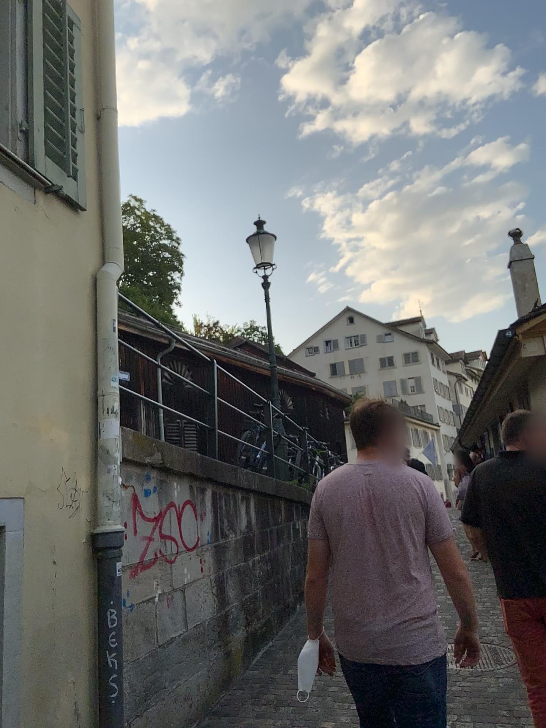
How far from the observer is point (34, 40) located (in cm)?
298

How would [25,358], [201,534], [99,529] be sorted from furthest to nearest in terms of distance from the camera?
1. [201,534]
2. [99,529]
3. [25,358]

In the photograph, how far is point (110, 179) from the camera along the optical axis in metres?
3.62

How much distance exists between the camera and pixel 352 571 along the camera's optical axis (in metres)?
2.19

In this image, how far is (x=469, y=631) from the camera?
223cm

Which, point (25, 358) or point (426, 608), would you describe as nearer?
point (426, 608)

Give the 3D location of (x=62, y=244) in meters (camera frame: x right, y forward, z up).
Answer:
(-1.05, 3.03, 0.58)

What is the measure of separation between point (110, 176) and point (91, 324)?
1026mm

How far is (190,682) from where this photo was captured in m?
3.94

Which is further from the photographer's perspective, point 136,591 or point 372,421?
point 136,591

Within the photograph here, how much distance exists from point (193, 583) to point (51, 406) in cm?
201

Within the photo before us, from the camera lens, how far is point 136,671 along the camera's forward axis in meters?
3.23

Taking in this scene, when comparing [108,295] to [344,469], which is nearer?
[344,469]

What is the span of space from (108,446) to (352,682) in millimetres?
1607

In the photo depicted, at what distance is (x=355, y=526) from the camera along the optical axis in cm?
223

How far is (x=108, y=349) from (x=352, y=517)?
1613 mm

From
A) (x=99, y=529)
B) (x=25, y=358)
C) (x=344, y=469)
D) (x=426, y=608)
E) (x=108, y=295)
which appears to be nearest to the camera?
(x=426, y=608)

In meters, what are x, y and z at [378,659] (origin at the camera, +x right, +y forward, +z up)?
(0.36, 2.10, -1.02)

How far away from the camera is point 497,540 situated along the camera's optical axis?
2.96 metres

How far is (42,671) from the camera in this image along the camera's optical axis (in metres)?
2.50

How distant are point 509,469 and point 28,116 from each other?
9.30 ft

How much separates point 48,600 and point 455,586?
167 centimetres

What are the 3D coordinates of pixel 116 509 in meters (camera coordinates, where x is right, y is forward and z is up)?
(-0.80, 3.10, -0.75)
